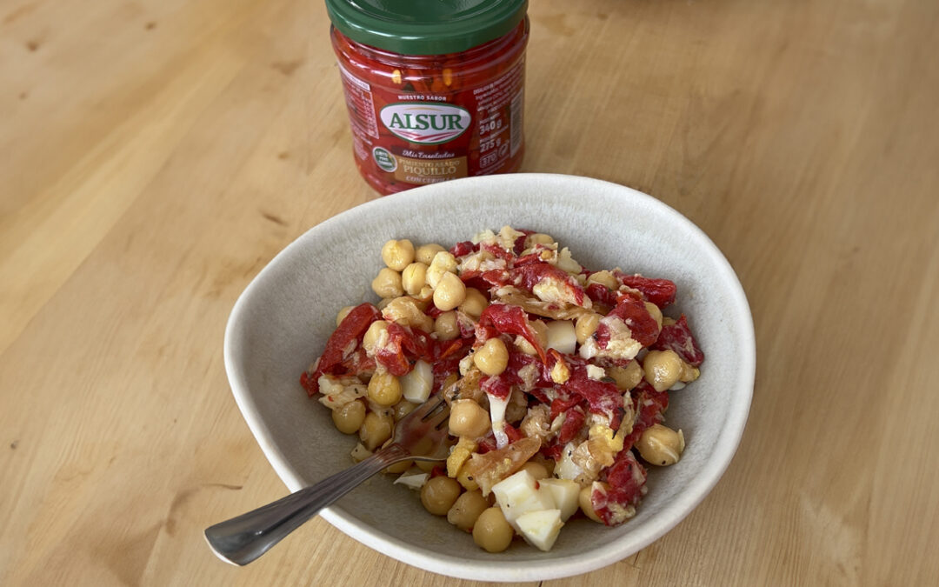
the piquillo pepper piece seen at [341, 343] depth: 41.6 centimeters
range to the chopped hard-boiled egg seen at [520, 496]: 36.5 centimeters
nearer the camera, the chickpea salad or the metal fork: the metal fork
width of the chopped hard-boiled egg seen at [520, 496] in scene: 2.1 centimeters
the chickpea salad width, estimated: 13.7 centimeters
